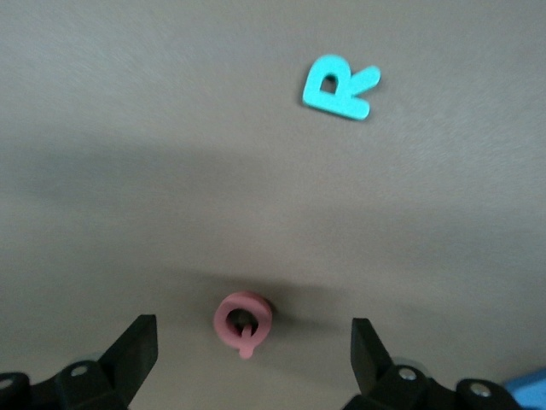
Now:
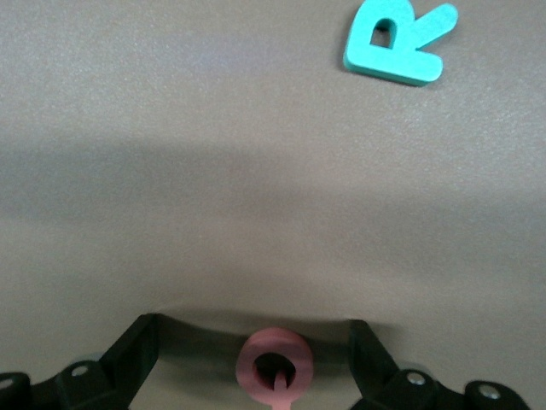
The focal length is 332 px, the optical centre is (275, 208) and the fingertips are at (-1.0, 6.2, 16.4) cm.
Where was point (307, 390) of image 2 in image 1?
[266, 338]
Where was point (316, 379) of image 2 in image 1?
[274, 330]
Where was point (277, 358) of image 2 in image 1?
[245, 313]
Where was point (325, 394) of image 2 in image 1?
[280, 342]
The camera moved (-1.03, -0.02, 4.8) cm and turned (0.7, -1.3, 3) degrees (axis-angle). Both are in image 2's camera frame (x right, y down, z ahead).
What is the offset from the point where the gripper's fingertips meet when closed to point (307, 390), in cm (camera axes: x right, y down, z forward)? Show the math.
Match in image 1: (266, 338)
Lens distortion: small
Corrected for the turn = (266, 338) rotated by (-0.7, 1.3, -3) degrees = (280, 343)
Disparity in y = 343 - 390 = -47 px
Pixels from centre = 343 - 208 = 135 px
Depth = (focal length × move down - pixels from centre × move ahead) / disparity = (332 × (-0.02) - 135 × 4.8) / (-47) = (-6.64 - 648) / (-47) = -654.64 / (-47) = 13.9 cm
Right of the camera = (x - centre x) × depth / focal length = (307 - 275) × 13.9 / 332 = 1.3 cm
Down from the camera = (y - centre y) × depth / focal length = (390 - 208) × 13.9 / 332 = 7.6 cm
From the fingertips = (right, down, depth) - fingertips = (1.3, 7.6, 13.9) - (-1.0, 6.2, 16.4) = (2.3, 1.4, -2.5) cm
Would the fingertips close on that exact spot? maybe
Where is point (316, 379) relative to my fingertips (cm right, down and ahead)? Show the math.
Match in image 1: (274, 330)
Lens distortion: small
Corrected for the turn = (274, 330) rotated by (-0.7, 1.3, -3) degrees = (288, 334)
Disparity in y = 334 - 379 = -45 px
Pixels from centre = 334 - 208 = 126 px
Depth = (focal length × move down - pixels from centre × move ahead) / disparity = (332 × (-0.02) - 126 × 4.8) / (-45) = (-6.64 - 604.8) / (-45) = -611.44 / (-45) = 13.6 cm
Right of the camera = (x - centre x) × depth / focal length = (316 - 275) × 13.6 / 332 = 1.7 cm
Down from the camera = (y - centre y) × depth / focal length = (379 - 208) × 13.6 / 332 = 7.0 cm
From the fingertips = (right, down, depth) - fingertips = (1.7, 7.0, 13.6) - (-1.0, 6.2, 16.4) = (2.7, 0.8, -2.8) cm
Would the fingertips close on that exact spot? maybe
